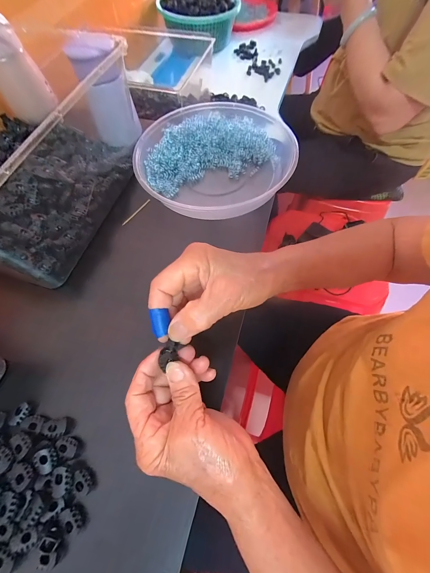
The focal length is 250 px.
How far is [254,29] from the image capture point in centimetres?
81.7

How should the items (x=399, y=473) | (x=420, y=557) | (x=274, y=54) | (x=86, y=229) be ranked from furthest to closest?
(x=274, y=54)
(x=86, y=229)
(x=399, y=473)
(x=420, y=557)

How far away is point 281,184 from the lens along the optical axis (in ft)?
1.058

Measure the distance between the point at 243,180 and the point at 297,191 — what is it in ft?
1.449

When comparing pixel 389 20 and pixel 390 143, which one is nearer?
pixel 389 20

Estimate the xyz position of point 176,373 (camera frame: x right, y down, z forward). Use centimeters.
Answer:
(-3.1, 7.1, 20.1)

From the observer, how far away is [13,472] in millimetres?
214

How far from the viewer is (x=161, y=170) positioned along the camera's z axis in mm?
380

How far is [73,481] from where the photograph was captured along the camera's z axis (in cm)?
21.5

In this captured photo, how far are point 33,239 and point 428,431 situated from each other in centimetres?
40.9

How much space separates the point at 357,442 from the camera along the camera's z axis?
23.4cm

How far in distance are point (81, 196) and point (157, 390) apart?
0.269 metres

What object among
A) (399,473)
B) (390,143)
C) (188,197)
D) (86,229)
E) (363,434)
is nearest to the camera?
(399,473)

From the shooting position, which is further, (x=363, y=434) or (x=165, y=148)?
(x=165, y=148)

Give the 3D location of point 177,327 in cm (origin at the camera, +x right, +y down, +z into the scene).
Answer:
(-2.9, 3.2, 19.3)

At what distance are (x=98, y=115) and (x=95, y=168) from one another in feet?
0.314

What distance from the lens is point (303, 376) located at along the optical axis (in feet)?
1.114

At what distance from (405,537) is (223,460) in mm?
127

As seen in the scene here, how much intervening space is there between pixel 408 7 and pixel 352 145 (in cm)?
22.1

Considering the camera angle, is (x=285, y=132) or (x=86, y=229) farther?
(x=285, y=132)

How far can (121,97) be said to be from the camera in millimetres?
365

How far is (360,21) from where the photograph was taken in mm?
478

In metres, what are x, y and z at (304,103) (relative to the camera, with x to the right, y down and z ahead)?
(0.304, -0.619, 0.830)
